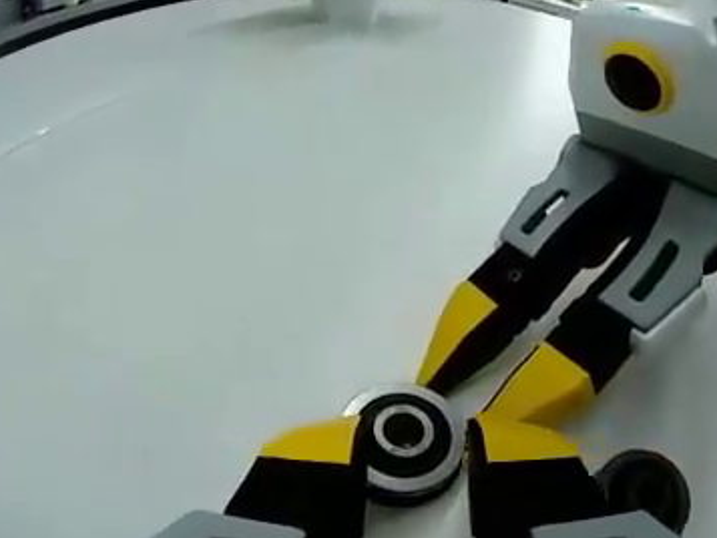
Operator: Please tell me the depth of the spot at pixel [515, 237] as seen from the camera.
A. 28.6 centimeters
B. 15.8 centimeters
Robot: B
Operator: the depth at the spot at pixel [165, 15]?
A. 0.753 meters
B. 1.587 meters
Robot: A
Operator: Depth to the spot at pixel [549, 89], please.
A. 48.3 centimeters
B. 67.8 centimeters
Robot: A
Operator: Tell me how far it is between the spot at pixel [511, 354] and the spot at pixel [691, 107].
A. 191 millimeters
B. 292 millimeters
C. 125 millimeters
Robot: C
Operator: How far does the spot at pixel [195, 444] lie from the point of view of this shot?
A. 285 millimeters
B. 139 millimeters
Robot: B
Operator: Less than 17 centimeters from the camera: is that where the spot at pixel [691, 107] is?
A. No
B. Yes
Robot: B
